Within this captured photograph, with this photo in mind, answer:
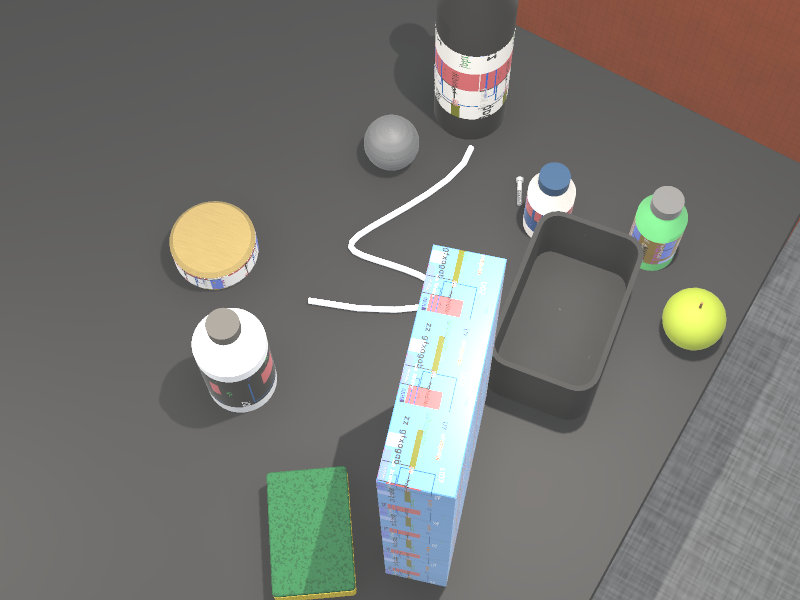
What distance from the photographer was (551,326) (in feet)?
4.09

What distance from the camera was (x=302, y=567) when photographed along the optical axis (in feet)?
3.71

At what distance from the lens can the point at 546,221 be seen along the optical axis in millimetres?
1213

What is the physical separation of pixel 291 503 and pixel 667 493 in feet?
2.83

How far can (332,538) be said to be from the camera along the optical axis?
1.14 metres

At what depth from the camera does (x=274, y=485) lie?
1.16m

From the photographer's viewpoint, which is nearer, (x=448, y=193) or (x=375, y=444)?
(x=375, y=444)

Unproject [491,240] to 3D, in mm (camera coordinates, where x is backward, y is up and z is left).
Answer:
(-1290, 60, -92)

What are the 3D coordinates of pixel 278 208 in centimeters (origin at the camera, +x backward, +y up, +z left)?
(-130.8, 9.4, 12.4)

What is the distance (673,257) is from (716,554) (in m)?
0.70

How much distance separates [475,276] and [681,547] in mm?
1021

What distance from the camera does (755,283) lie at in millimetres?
1267

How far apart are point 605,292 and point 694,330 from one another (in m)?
0.10

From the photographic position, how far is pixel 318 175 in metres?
1.32

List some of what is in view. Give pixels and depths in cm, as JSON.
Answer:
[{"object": "sponge", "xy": [310, 534], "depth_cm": 114.1}, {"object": "box", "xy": [438, 413], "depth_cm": 89.6}]

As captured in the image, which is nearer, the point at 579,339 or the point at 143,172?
the point at 579,339

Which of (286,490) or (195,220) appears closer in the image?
(286,490)

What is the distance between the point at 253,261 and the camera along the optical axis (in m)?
1.27
